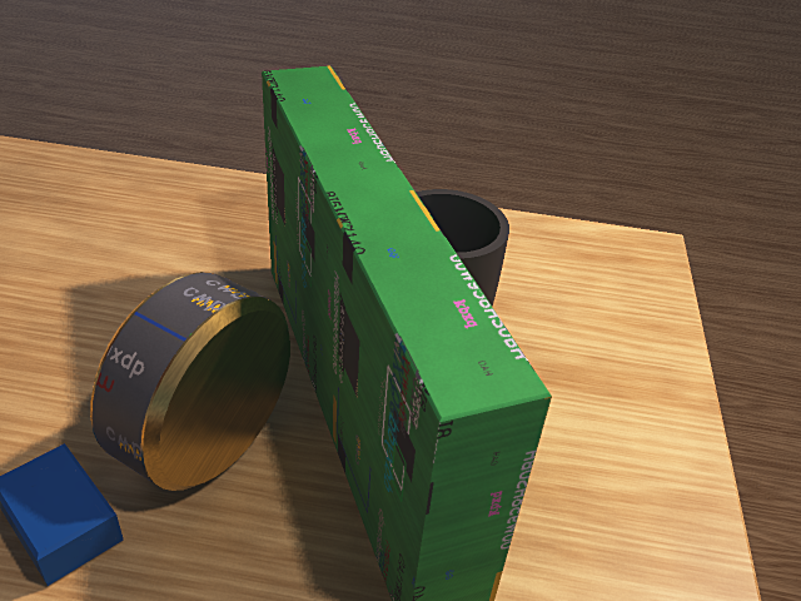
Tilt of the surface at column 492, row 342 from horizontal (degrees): 0°
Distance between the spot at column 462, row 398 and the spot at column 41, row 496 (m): 0.182m
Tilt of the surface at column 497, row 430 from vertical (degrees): 0°
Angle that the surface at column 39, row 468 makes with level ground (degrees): 0°
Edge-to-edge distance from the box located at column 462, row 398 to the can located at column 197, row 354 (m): 0.013m
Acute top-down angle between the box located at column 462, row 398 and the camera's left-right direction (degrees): 70°
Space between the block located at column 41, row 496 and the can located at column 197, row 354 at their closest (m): 0.011m
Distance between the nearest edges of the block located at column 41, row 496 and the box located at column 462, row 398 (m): 0.093m
